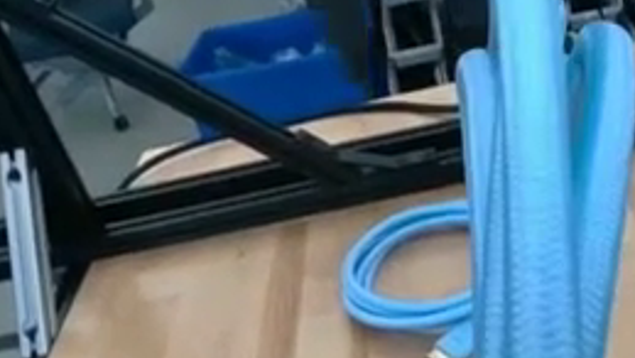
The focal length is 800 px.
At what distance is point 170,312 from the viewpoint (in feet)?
1.92

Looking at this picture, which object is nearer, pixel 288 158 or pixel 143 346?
pixel 143 346

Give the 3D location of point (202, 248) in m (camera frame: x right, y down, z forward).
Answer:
(-0.091, 0.057, 0.648)

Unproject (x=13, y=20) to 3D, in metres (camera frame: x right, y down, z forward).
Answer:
(-0.204, -0.105, 0.575)

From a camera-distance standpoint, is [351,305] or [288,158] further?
[288,158]

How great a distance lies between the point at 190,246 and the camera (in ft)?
2.16

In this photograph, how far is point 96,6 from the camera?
134.95 inches

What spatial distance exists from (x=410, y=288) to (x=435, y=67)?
179.1 centimetres

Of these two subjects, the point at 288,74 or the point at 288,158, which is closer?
the point at 288,158

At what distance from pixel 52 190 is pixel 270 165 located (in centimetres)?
17.2

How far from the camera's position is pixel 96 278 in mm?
656

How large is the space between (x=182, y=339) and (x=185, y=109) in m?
0.17

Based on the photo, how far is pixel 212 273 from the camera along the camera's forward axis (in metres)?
0.61

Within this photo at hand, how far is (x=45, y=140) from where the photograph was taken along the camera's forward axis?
631 millimetres

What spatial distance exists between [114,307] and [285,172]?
0.568 ft

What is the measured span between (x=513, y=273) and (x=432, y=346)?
41.6 cm

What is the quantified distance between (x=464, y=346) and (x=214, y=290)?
0.21 m

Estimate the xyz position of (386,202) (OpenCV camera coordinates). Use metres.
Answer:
(0.056, 0.019, 0.630)

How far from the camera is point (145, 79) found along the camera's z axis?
23.51 inches

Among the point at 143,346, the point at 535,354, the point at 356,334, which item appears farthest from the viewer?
the point at 143,346

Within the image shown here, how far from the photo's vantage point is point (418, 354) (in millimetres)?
468

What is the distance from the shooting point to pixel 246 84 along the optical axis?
224.4 centimetres

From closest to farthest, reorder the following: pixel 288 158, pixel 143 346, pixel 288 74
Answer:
1. pixel 143 346
2. pixel 288 158
3. pixel 288 74
